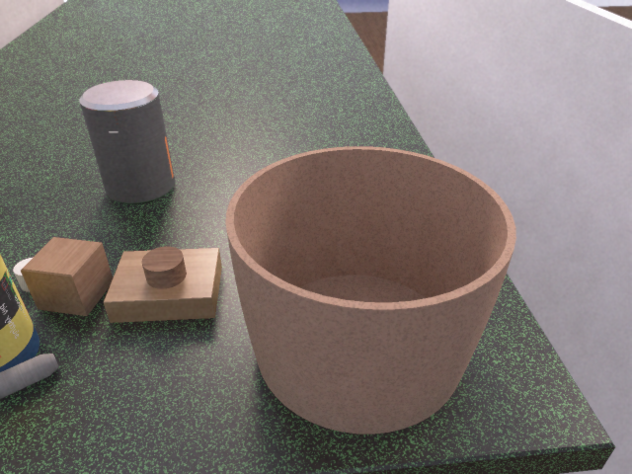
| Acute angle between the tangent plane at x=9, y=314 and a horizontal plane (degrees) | 90 |
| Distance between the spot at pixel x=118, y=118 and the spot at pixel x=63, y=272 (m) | 0.166 |
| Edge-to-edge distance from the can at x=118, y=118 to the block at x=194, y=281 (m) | 0.106 |
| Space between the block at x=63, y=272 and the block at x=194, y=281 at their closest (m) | 0.009 |
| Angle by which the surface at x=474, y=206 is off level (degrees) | 88 |
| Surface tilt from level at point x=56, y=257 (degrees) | 0 |
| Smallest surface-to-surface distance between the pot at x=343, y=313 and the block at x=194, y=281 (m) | 0.035 |
